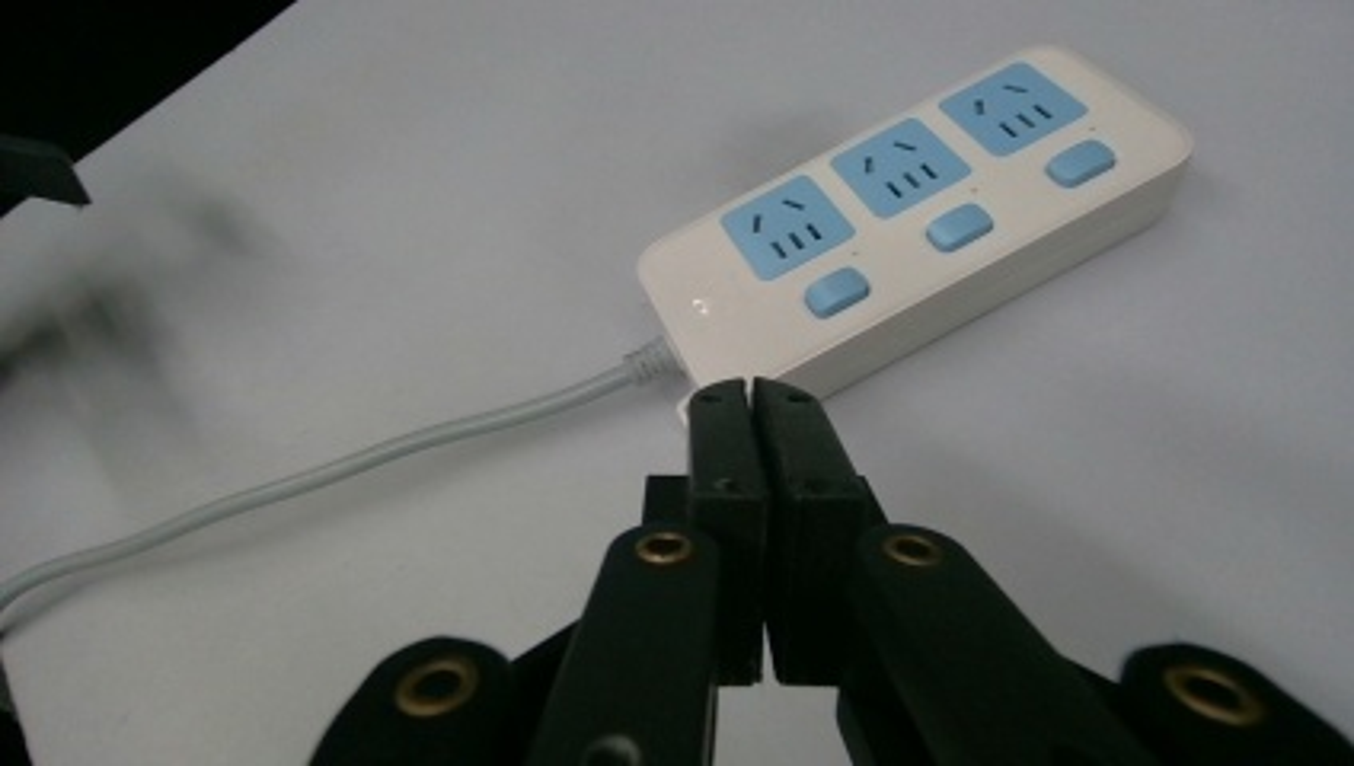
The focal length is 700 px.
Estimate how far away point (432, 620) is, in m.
0.224
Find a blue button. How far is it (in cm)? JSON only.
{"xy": [1084, 161], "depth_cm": 20.4}
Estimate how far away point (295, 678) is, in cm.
22.8
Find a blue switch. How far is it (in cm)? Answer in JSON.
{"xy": [838, 292], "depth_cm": 20.4}
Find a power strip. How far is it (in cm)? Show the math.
Pixel: (975, 196)
Endpoints: (679, 352), (1147, 104)
Apparent size = √((1147 − 679)² + (352 − 104)²) = 530 px
Physical size ≈ 16.2 cm
Distance from the camera = focal length × physical size ÷ apparent size = 700 × 16.2 ÷ 530 = 21.4 cm
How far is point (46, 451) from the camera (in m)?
0.319
